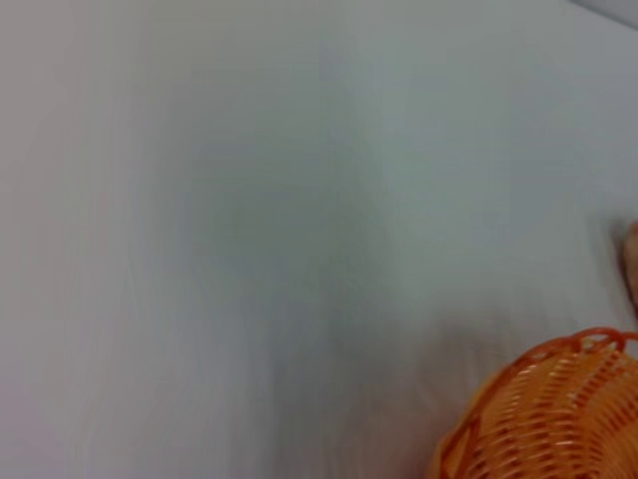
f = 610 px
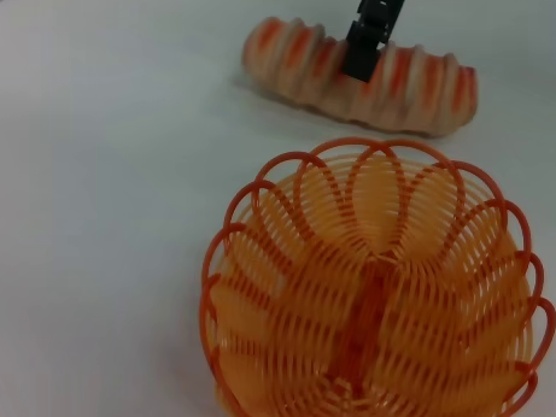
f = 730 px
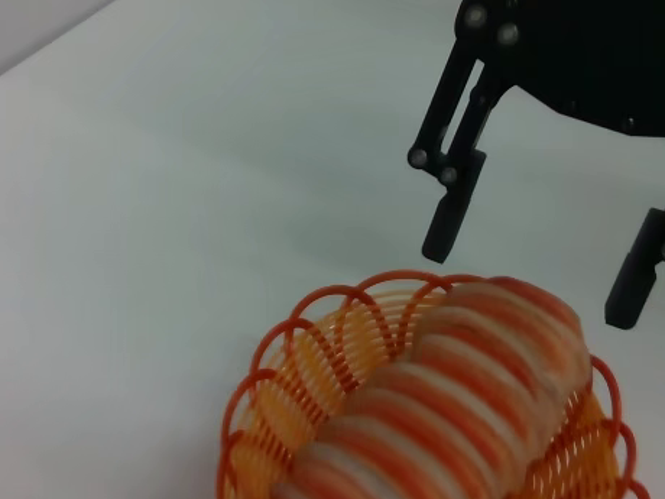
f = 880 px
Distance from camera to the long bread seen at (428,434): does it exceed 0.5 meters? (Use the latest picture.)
No
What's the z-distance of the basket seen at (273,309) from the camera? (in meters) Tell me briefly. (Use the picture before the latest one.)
Looks like 0.305 meters.
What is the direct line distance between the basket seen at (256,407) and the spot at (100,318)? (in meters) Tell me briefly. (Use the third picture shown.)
0.114 meters
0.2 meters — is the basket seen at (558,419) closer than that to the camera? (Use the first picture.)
No
